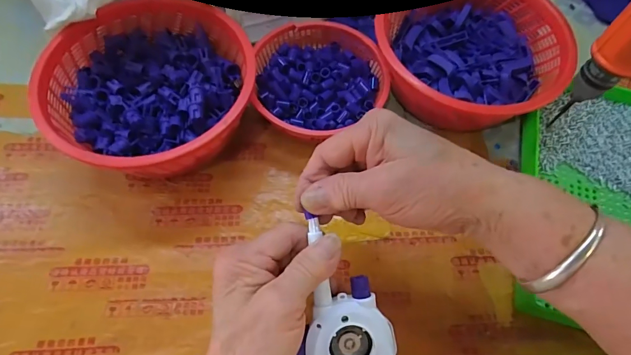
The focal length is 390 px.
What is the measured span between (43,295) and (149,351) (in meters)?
0.10

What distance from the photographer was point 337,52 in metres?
0.41

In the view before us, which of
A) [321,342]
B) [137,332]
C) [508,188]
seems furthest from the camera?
[137,332]

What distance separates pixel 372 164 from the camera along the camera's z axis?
0.805ft

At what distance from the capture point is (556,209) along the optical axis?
21.5 centimetres

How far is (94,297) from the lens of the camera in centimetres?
32.3

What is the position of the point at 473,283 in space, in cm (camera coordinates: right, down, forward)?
(13.8, 9.2, 34.2)

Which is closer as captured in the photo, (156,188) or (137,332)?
(137,332)

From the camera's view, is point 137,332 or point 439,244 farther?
point 439,244

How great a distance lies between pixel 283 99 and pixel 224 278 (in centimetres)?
20.2

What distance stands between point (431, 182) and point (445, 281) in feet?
0.52

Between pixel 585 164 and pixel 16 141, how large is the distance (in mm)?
557

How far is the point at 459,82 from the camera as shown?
1.257ft

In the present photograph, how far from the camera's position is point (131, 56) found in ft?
1.25

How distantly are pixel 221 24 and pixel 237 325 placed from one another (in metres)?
0.28

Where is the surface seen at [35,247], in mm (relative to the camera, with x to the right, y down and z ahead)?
(-244, 61, 341)

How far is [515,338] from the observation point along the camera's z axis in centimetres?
32.3

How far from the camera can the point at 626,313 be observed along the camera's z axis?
0.680ft

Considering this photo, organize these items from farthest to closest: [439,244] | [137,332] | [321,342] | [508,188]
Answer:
[439,244], [137,332], [321,342], [508,188]

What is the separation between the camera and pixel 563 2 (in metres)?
0.49

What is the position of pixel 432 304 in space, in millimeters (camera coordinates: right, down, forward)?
(99, 108, 334)

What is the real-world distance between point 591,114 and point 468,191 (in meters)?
0.27
